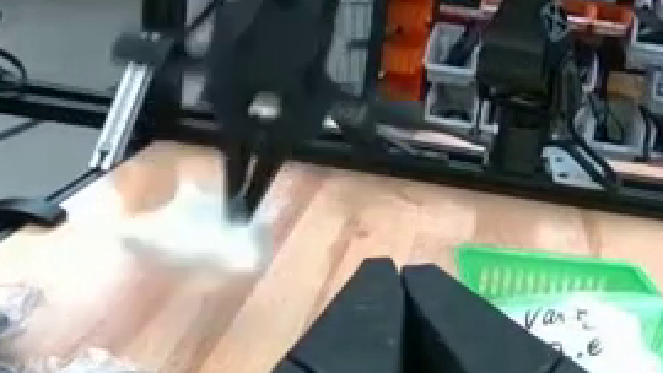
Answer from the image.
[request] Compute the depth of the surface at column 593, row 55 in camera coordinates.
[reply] About 240.7 cm.
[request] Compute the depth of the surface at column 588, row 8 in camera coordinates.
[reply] About 236.2 cm.
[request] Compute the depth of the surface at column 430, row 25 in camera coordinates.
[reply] About 271.8 cm.
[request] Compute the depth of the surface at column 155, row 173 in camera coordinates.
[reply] About 73.1 cm.
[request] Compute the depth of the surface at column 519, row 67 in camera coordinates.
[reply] About 72.4 cm.
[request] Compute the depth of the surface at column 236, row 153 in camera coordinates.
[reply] About 48.1 cm.
